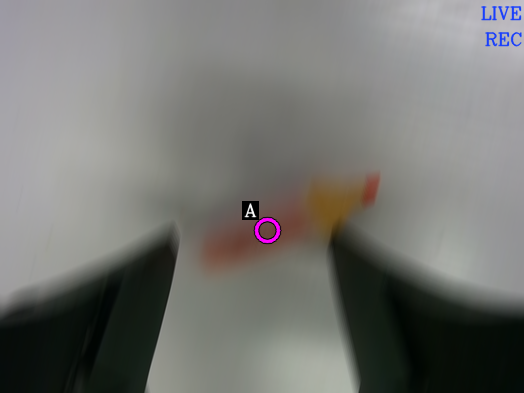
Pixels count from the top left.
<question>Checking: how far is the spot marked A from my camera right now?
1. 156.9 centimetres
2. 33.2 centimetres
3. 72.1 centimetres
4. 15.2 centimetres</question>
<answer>4</answer>
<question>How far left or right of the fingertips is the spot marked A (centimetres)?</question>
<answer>Right 0.7 centimetres</answer>
